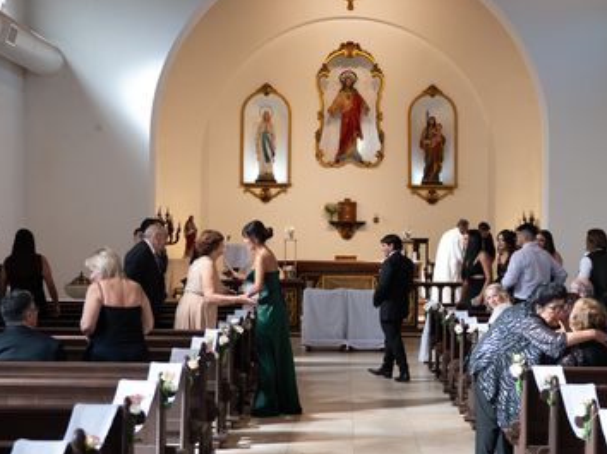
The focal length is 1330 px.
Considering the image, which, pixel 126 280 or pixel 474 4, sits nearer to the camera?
pixel 126 280

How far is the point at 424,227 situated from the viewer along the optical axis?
24.4 m

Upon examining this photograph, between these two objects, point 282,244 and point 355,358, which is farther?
point 282,244

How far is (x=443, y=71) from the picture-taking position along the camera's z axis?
24.3 meters

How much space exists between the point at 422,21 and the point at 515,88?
202cm

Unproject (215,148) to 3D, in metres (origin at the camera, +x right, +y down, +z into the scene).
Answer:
(-1.60, -1.43, 24.41)

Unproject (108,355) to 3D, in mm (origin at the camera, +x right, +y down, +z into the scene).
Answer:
(-1256, 833, 8702)

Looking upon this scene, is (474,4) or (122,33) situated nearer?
(122,33)

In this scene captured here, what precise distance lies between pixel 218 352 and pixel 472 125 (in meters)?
14.6

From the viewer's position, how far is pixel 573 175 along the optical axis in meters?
17.6

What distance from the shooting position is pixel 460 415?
478 inches

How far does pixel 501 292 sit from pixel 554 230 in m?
7.99

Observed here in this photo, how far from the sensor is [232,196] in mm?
24442

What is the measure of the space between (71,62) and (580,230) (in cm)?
704

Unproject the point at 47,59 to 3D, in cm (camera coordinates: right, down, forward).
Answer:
(-319, -209, 1698)

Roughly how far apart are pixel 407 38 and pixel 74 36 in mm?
8238

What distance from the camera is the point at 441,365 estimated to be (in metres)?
15.2

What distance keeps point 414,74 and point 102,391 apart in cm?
1797

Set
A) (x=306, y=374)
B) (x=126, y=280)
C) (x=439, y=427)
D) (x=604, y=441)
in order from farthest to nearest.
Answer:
(x=306, y=374) > (x=439, y=427) > (x=126, y=280) > (x=604, y=441)

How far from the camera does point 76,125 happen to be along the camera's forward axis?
17692mm

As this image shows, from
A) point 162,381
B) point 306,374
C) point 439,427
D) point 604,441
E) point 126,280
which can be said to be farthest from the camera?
point 306,374

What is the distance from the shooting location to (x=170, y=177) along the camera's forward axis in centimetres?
2337

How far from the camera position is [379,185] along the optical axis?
24501 mm
